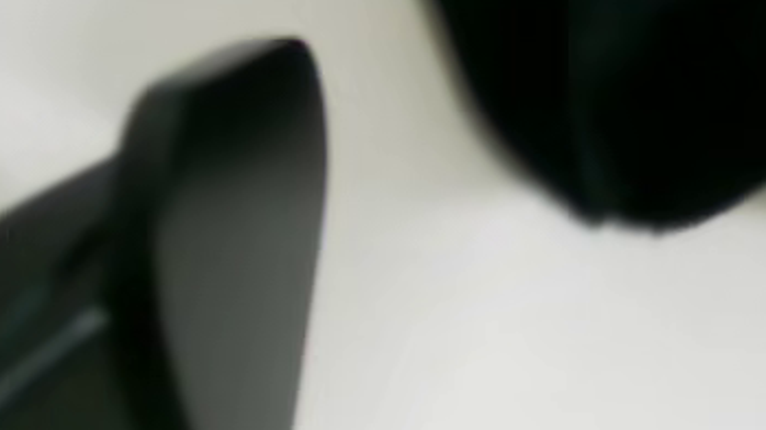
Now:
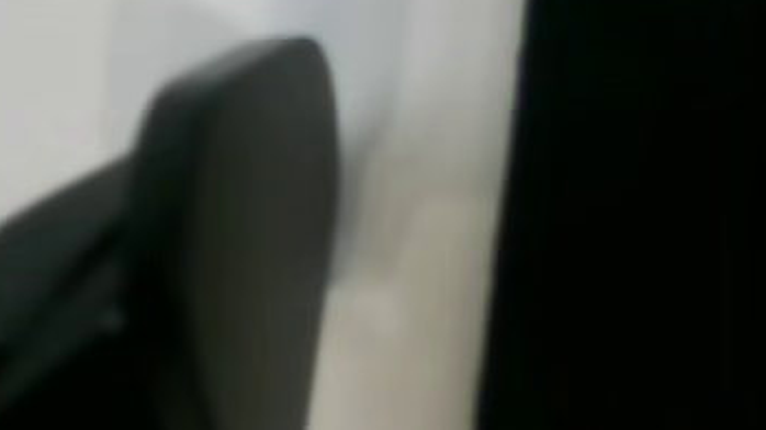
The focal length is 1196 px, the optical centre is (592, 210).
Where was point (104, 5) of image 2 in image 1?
out of view
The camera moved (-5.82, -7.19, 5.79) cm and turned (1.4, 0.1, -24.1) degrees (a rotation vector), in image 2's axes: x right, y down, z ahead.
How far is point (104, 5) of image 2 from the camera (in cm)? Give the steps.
In image 1: out of view, so can't triangulate
Estimated depth ≈ 12.5 cm
